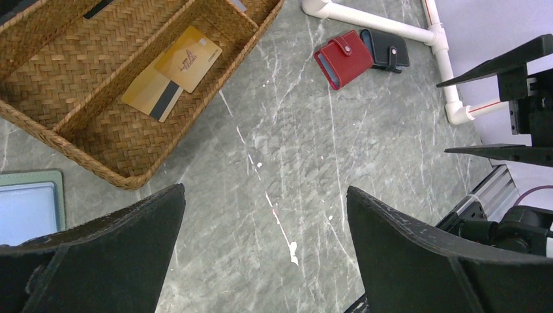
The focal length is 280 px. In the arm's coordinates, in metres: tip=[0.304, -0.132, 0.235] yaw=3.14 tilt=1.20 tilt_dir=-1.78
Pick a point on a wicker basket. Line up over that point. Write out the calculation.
Wicker basket: pixel (75, 68)
Where the gripper would land: (186, 214)
Gap right in the picture ≈ -0.137 m
Gap up in the picture ≈ 0.154 m
Picture right, in the arm's axes = (cos(yaw), sin(yaw)) = (cos(3.14), sin(3.14)) = (-1.000, 0.002)
Picture up, in the arm's axes = (-sin(yaw), cos(yaw)) = (-0.002, -1.000)
Move = gap right × picture right + gap up × picture up = -0.137 × (-1.000, 0.002) + 0.154 × (-0.002, -1.000) = (0.137, -0.154) m
New position = tip + move = (0.304, -0.132) + (0.137, -0.154) = (0.441, -0.286) m
Length of the move = √(0.137² + (-0.154)²) = 0.206 m
Lined up before moving (within 0.02 m)? 0.206 ≥ 0.02, so no
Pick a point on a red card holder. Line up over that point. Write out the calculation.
Red card holder: pixel (344, 58)
Where the gripper would land: (186, 214)
Gap right in the picture ≈ 0.236 m
Gap up in the picture ≈ 0.271 m
Picture right, in the arm's axes = (cos(yaw), sin(yaw)) = (cos(3.14), sin(3.14)) = (-1.000, 0.002)
Picture up, in the arm's axes = (-sin(yaw), cos(yaw)) = (-0.002, -1.000)
Move = gap right × picture right + gap up × picture up = 0.236 × (-1.000, 0.002) + 0.271 × (-0.002, -1.000) = (-0.237, -0.271) m
New position = tip + move = (0.304, -0.132) + (-0.237, -0.271) = (0.067, -0.403) m
Length of the move = √((-0.237)² + (-0.271)²) = 0.360 m
Lined up before moving (within 0.02 m)? 0.360 ≥ 0.02, so no
